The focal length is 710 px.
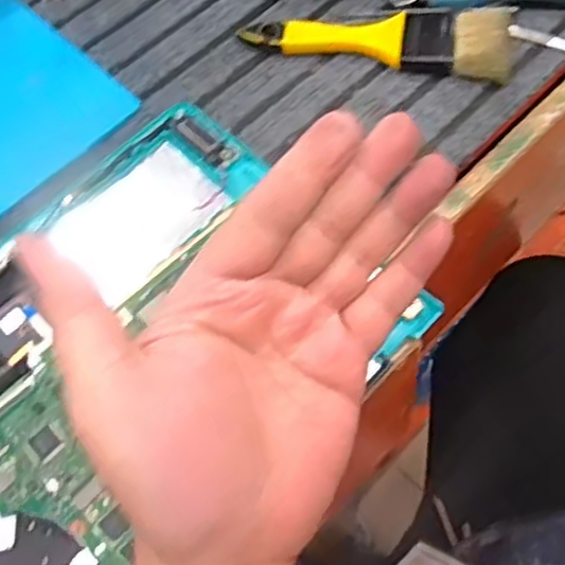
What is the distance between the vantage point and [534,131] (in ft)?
1.490

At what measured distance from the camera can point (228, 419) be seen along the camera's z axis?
243mm

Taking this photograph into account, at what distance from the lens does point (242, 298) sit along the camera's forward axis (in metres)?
0.264

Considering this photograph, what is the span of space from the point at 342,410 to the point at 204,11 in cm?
36.9

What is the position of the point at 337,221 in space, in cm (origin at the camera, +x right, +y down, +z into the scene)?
(2.2, -2.4, 26.8)

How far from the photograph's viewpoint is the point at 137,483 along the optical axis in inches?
9.25

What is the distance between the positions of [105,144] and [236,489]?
0.317 meters

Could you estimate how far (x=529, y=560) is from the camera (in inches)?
15.47

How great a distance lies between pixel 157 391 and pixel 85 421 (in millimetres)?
23

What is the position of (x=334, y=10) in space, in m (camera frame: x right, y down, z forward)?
(0.040, -0.204, 0.513)

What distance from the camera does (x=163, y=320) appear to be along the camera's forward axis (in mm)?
257

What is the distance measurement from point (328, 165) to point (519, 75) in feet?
0.927

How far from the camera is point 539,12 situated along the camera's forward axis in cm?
49.2

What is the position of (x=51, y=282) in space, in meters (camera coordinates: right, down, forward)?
(-0.075, -0.001, 0.241)

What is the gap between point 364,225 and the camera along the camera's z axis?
27.4 centimetres

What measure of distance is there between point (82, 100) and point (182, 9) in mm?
107

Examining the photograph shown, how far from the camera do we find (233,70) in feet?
1.642

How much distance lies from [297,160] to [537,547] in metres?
0.274
